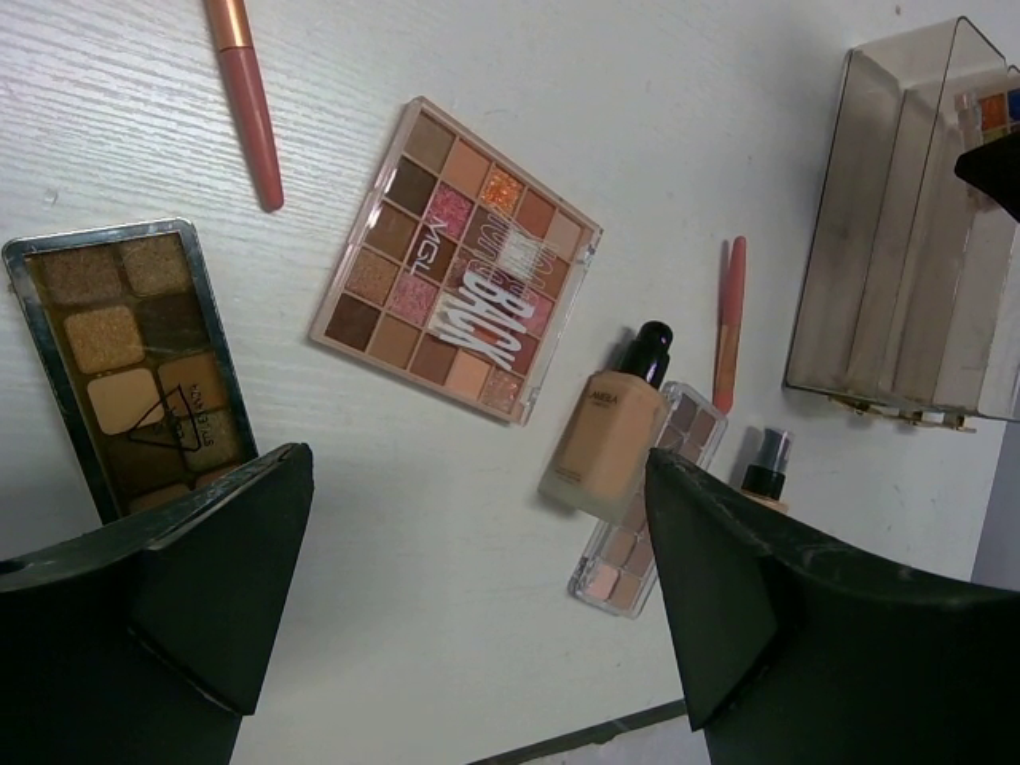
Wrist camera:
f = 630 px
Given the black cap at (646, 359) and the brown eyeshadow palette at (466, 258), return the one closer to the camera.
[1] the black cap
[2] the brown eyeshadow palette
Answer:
2
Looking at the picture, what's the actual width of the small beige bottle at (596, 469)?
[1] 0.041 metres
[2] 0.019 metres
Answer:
1
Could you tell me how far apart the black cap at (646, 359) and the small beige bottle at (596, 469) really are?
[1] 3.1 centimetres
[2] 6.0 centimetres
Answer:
2
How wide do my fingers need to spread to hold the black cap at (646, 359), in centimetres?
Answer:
2.1 centimetres
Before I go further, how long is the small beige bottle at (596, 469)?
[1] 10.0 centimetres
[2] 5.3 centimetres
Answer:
1
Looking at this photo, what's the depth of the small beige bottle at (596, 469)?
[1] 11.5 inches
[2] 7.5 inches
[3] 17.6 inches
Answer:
1
